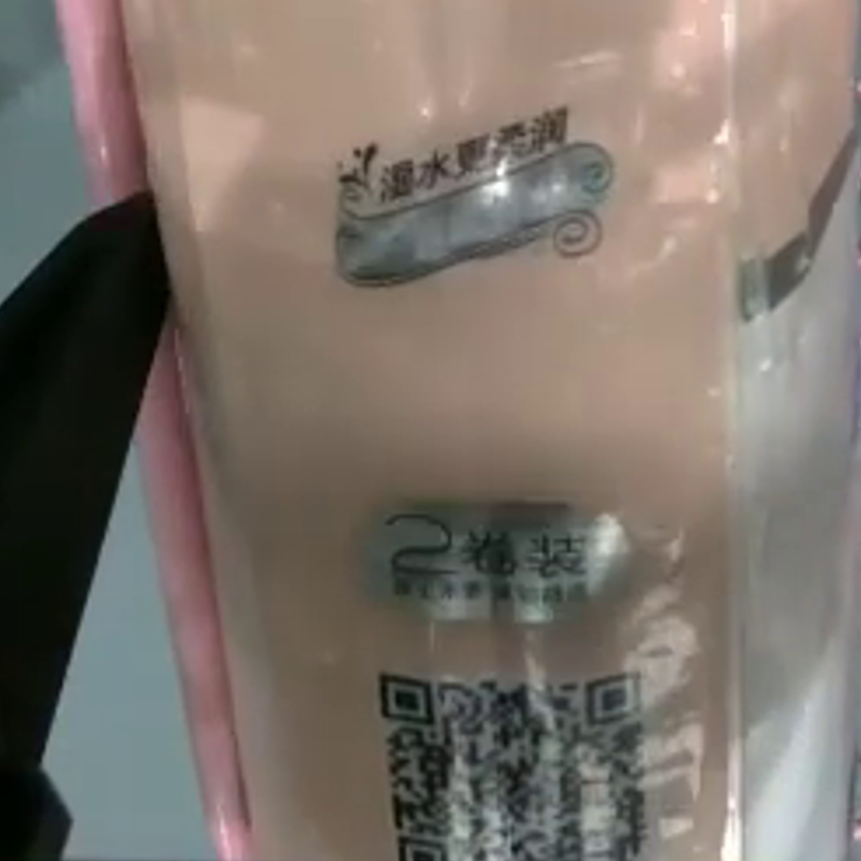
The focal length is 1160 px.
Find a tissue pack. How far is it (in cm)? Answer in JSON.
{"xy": [453, 274], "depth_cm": 9.9}
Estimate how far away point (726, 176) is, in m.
0.100
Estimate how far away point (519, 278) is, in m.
0.099
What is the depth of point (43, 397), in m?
0.093
